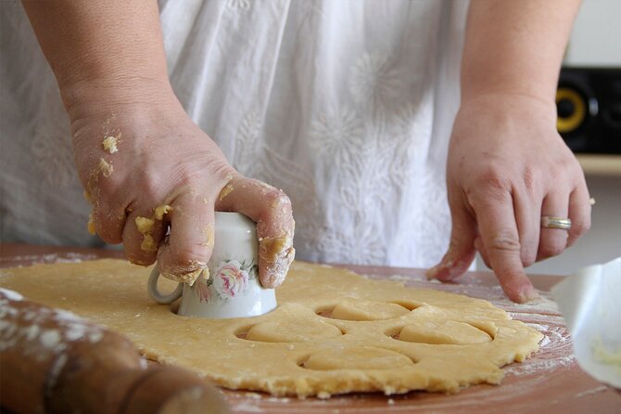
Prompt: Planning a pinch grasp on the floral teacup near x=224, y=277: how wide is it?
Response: Just about 6.9cm.

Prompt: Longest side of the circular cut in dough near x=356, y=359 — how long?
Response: 6.0cm or so.

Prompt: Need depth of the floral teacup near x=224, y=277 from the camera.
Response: It's about 71.8cm away.

